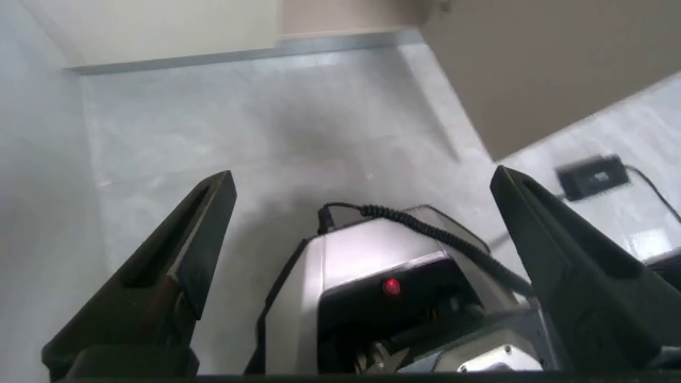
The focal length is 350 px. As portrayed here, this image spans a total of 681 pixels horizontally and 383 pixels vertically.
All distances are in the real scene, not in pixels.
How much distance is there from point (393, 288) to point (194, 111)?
0.608 metres

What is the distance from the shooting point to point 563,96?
23.90 inches

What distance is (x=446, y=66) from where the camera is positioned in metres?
0.852

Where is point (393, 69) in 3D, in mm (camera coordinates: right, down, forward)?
(150, -359, 975)

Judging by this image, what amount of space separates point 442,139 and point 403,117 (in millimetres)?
125

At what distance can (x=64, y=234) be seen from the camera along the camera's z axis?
572 millimetres

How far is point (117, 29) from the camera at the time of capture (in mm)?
596

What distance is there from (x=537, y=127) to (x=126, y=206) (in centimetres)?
86.5

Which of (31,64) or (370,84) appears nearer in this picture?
(31,64)

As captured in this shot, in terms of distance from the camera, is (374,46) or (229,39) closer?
(229,39)

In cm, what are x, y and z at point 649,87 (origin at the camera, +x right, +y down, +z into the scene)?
(44.2, -15.5, 48.6)

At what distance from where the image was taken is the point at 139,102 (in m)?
0.782

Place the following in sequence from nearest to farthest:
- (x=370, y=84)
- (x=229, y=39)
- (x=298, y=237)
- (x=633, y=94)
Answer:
(x=633, y=94)
(x=229, y=39)
(x=298, y=237)
(x=370, y=84)

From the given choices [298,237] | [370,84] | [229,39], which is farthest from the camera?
[370,84]

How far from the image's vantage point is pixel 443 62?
0.858m

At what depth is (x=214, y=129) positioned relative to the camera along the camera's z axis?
81.5cm

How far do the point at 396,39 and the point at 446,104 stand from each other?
23.1cm

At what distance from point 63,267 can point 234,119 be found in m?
0.455

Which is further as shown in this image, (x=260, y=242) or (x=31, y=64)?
(x=260, y=242)

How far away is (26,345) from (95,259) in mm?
237

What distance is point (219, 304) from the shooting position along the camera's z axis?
737mm

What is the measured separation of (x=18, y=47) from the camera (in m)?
0.520

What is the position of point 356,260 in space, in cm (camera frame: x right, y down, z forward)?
(2.8, 10.5, 57.0)
